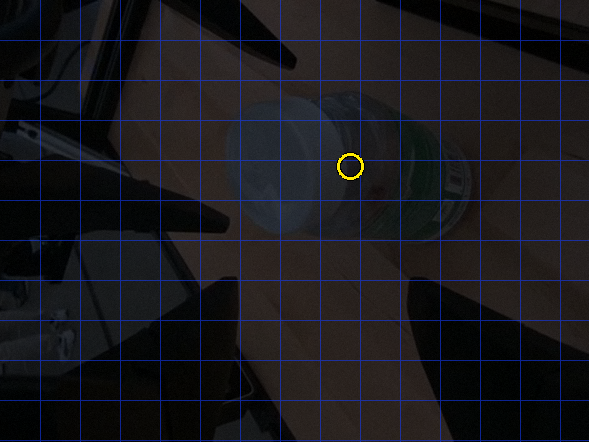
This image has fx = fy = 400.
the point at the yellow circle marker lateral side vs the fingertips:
right
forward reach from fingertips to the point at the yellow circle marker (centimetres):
4.2
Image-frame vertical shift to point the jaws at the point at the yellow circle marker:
up
